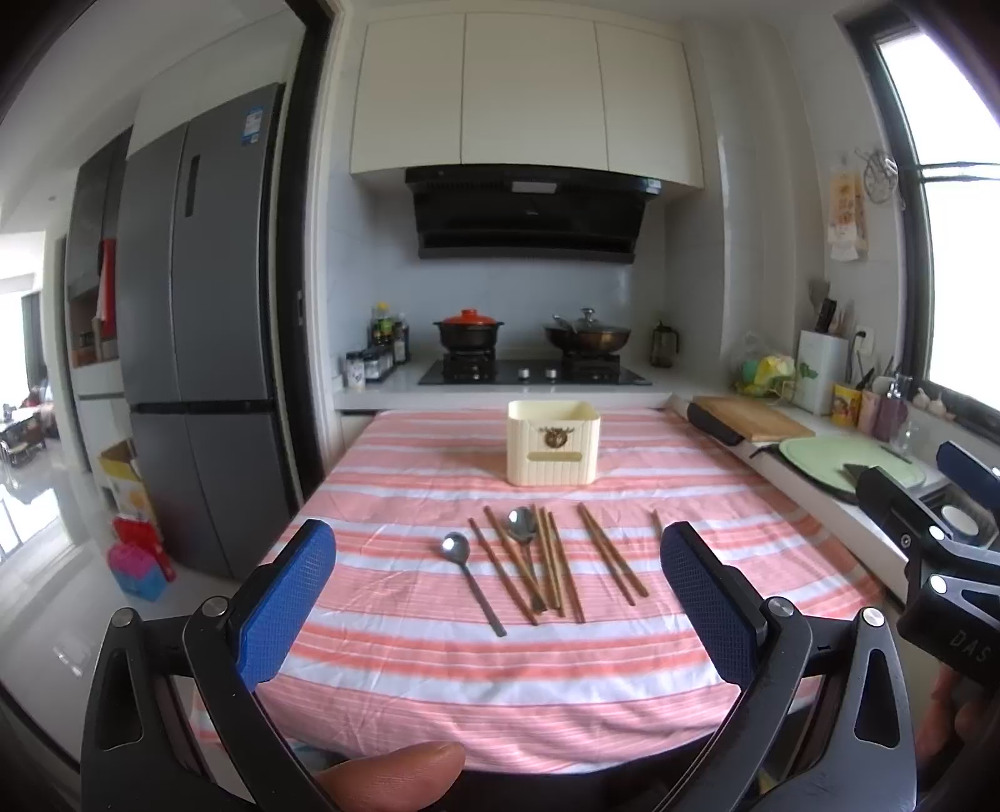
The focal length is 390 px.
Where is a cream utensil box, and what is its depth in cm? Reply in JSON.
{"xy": [554, 438], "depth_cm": 65.3}
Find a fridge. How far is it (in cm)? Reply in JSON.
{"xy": [213, 458], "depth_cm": 107.9}
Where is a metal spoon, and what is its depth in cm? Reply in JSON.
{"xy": [453, 545], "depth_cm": 48.3}
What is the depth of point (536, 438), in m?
0.655
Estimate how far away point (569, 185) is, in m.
1.150
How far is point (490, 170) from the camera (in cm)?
109.6
